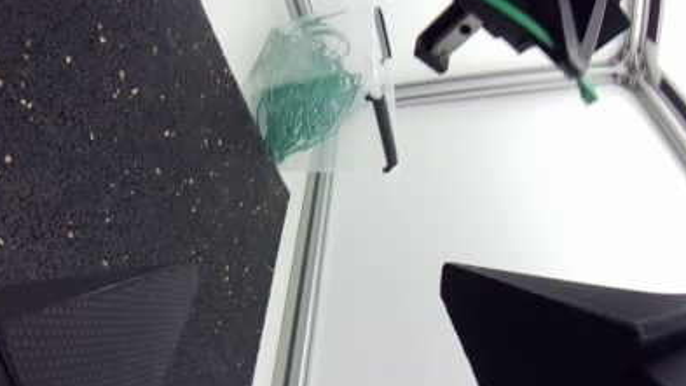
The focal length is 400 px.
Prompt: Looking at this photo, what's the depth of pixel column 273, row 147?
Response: 534 mm.

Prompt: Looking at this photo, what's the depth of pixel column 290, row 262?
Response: 596 mm.

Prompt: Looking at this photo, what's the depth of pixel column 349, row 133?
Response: 527 mm.

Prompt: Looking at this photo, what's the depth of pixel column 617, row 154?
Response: 637 mm.

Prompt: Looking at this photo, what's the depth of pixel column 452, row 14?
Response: 190 mm.

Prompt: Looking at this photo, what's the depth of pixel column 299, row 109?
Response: 494 mm.

